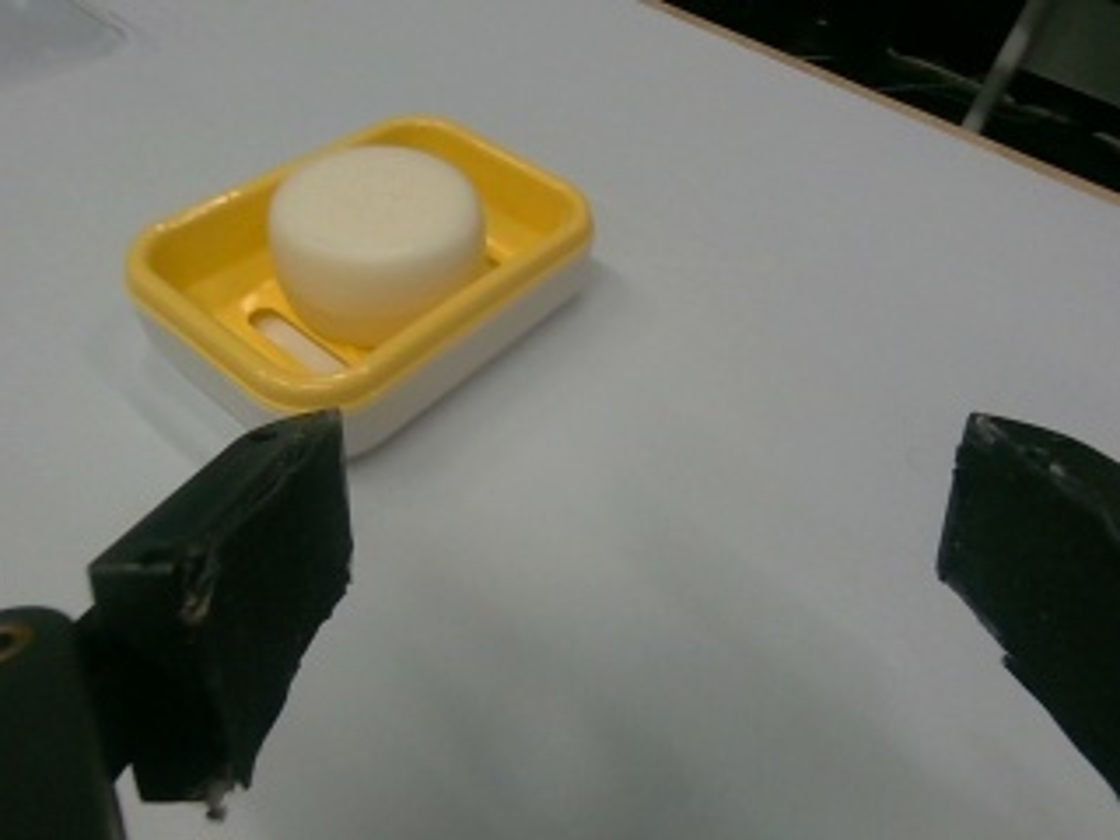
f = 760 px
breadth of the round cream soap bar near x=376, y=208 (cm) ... 6
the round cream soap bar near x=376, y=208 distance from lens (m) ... 0.22
